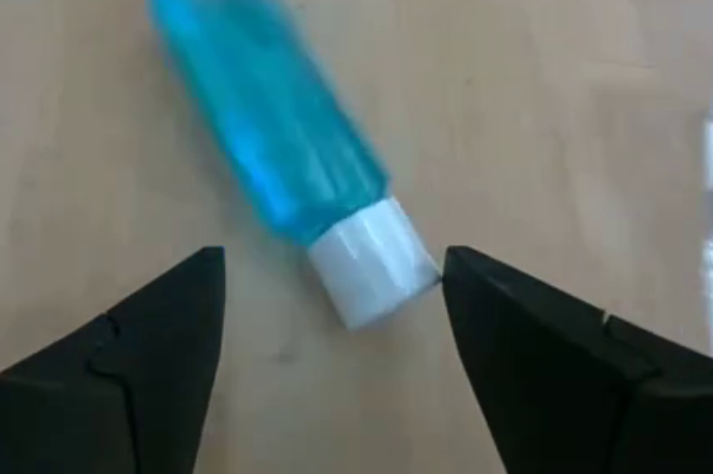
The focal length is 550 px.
estimated width of the white cap	0.021 metres
the white cap z distance from camera	0.107 metres
